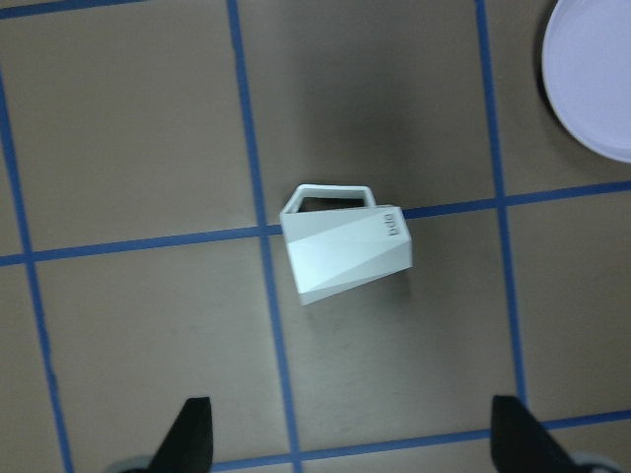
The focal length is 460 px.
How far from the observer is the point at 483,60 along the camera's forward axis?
17.68 inches

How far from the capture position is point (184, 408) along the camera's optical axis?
137 millimetres

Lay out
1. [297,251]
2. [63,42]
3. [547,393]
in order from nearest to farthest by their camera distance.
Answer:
[297,251]
[63,42]
[547,393]

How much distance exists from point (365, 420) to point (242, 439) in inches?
5.12

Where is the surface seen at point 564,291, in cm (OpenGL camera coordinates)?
(25.2, -5.7, -46.9)

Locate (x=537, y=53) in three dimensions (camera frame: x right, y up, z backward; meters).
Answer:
(0.215, 0.180, -0.449)

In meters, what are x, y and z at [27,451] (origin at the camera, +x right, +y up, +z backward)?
(-0.305, -0.226, -0.472)

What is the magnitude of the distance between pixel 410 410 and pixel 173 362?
25.1 centimetres

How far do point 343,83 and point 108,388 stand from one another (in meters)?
0.391

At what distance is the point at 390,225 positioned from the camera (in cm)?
40.1

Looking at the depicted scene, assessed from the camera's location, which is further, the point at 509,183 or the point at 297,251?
the point at 509,183

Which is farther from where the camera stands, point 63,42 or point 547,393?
point 547,393

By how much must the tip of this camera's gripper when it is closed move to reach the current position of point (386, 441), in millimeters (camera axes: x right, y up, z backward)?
(58, -157, -316)

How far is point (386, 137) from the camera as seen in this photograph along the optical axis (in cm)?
45.4

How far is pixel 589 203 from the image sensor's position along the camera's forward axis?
462mm

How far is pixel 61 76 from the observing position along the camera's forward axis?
0.444m

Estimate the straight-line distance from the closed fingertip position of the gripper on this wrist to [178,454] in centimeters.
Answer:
6.7

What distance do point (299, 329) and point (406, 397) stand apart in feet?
0.437

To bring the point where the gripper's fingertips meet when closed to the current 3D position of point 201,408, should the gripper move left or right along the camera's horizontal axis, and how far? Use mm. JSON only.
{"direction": "left", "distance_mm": 47}

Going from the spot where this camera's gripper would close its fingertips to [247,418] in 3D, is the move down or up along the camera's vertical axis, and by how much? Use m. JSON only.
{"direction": "down", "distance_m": 0.131}

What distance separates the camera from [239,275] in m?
0.461

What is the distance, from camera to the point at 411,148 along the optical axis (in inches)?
17.91

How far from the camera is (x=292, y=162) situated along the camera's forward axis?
1.488ft

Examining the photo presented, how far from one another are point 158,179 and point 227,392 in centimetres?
22.8

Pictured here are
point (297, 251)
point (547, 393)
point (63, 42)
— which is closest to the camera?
point (297, 251)

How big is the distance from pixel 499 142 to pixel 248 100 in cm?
25.2
